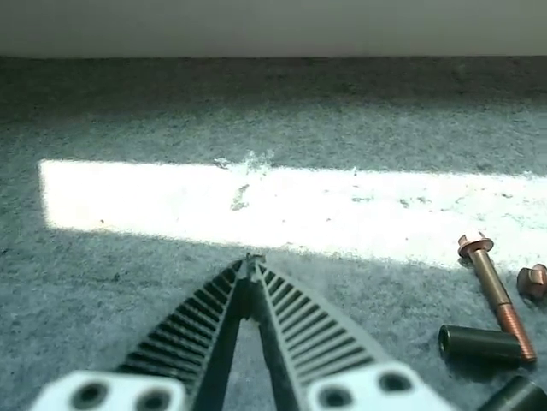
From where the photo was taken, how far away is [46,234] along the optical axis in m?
0.27

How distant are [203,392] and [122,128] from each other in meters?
0.32

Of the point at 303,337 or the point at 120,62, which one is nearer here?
the point at 303,337

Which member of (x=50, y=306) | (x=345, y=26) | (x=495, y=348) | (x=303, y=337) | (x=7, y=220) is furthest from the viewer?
(x=345, y=26)

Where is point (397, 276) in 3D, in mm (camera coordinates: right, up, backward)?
(75, -43, -233)

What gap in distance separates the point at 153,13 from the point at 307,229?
0.31 metres

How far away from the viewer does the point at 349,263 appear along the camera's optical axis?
9.51 inches

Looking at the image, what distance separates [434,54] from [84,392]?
441 mm

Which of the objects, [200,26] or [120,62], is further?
[120,62]

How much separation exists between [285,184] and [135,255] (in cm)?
11.8

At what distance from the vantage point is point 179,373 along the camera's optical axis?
81 millimetres

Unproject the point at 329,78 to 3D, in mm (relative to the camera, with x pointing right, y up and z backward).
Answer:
(57, 128, -392)

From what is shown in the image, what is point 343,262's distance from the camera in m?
0.24

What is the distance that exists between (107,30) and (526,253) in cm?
45.1

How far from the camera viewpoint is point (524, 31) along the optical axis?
1.256ft

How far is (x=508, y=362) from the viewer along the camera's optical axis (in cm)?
19.1

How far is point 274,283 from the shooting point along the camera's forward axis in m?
0.11

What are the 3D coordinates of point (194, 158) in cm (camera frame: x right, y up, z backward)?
(-6.6, 3.8, -31.9)

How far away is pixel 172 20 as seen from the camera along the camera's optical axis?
415mm

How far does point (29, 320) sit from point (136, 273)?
64 mm

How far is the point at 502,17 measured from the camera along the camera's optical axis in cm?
37.7

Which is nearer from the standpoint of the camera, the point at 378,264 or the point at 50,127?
the point at 378,264

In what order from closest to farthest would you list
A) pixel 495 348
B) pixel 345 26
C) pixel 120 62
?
pixel 495 348 < pixel 345 26 < pixel 120 62
